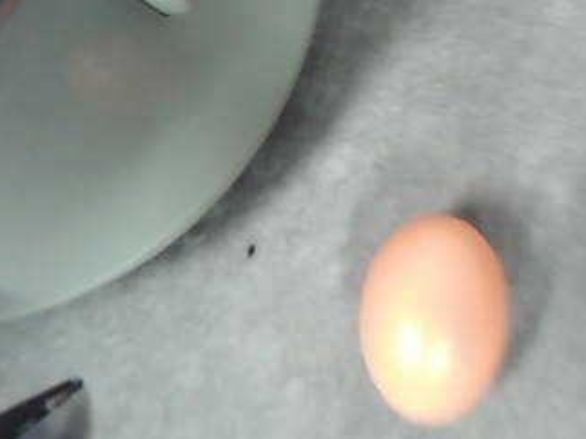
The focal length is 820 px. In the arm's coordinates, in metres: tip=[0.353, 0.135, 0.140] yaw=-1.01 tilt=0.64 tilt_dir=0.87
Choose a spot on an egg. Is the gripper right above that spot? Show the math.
Egg: at (432, 316)
Spot straight below the gripper: (463, 417)
Gap right in the image ≈ -0.007 m
Gap up in the image ≈ 0.027 m
Image right, in the arm's axes = (cos(yaw), sin(yaw)) = (cos(-1.01), sin(-1.01)) = (0.532, -0.847)
Image up, in the arm's axes = (-sin(yaw), cos(yaw)) = (0.847, 0.532)
Move = gap right * image right + gap up * image up = -0.007 * (0.532, -0.847) + 0.027 * (0.847, 0.532) = (0.019, 0.020) m
New position = tip + move = (0.353, 0.135) + (0.019, 0.020) = (0.372, 0.155) m
Distance to move = sqrt(0.019^2 + 0.020^2) = 0.028 m
Lined up (within 0.02 m)? 0.028 >= 0.02, so no
